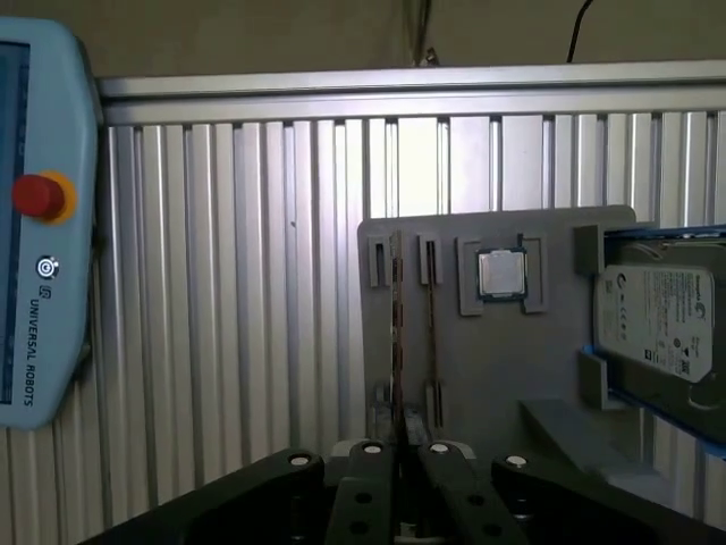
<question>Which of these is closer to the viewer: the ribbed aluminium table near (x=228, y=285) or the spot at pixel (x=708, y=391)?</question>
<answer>the spot at pixel (x=708, y=391)</answer>
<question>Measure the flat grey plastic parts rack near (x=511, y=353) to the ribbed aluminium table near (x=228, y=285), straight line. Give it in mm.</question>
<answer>222 mm</answer>
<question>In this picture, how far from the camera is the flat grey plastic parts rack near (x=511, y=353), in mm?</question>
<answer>334 mm</answer>
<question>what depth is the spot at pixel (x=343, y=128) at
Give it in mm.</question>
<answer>339 mm</answer>
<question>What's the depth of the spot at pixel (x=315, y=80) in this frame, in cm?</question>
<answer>33.5 cm</answer>
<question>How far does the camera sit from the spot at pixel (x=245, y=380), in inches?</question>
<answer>13.9 in</answer>
